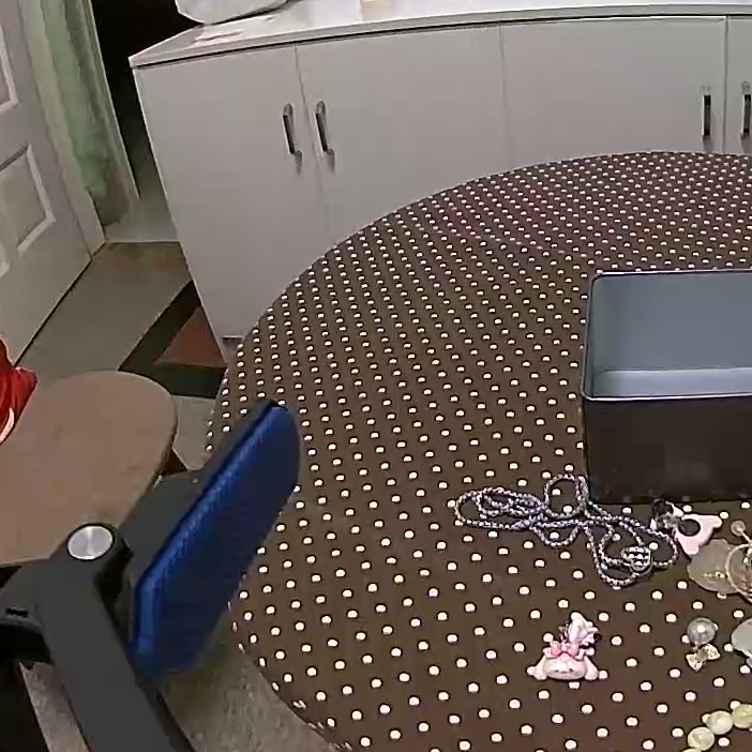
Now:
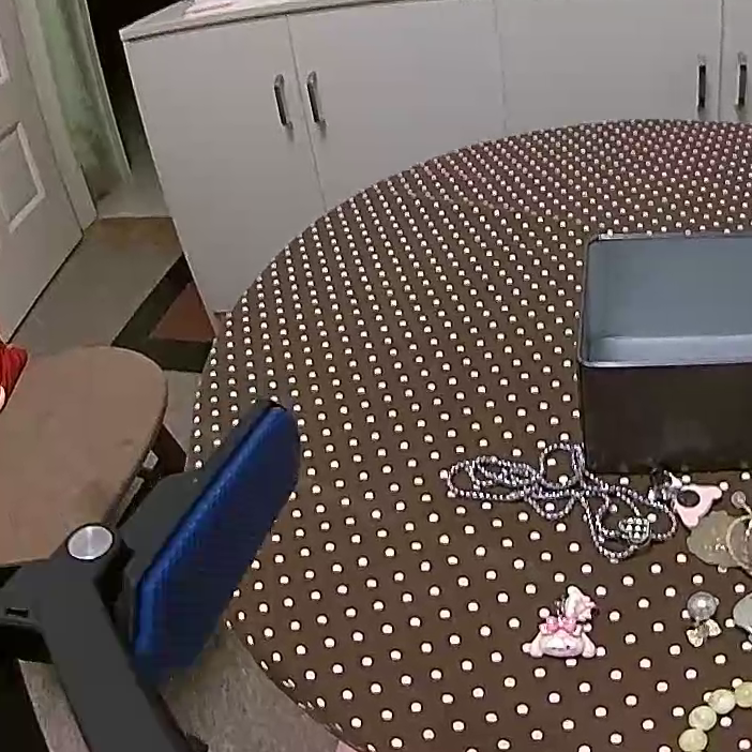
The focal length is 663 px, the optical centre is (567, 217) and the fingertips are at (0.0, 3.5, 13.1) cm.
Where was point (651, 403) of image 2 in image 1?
[654, 435]
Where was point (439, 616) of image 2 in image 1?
[447, 640]
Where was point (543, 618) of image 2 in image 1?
[547, 642]
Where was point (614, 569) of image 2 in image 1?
[616, 595]
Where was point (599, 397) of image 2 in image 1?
[602, 430]
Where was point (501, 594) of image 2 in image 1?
[506, 619]
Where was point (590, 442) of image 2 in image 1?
[594, 474]
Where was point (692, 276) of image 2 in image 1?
[695, 311]
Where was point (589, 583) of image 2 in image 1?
[592, 609]
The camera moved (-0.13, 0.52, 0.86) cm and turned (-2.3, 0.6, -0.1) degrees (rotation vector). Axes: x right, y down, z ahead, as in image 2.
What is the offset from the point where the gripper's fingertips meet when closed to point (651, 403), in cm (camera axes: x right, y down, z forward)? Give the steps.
Match in image 1: (654, 435)
Lens distortion: small
Corrected for the turn = (654, 435) rotated by (2.3, -0.6, 0.1) degrees = (646, 406)
Disparity in x = 646 - 651 = -5 px, too small to triangulate
Depth by eye: about 24.9 cm
Right of the camera: about 3.3 cm
Down from the camera: about 7.2 cm
Offset = (right, down, depth) - fingertips = (3.3, 7.2, 24.9) - (0.0, 3.5, 13.1) = (3.3, 3.7, 11.8) cm
Between the fingers? no
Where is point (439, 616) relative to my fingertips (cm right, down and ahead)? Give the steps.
Match in image 1: (447, 640)
Lens distortion: too large to triangulate
Depth by eye: about 21.3 cm
Right of the camera: about -4.8 cm
Down from the camera: about 15.0 cm
Offset = (right, down, depth) - fingertips = (-4.8, 15.0, 21.3) - (0.0, 3.5, 13.1) = (-4.8, 11.5, 8.2) cm
Between the fingers? no
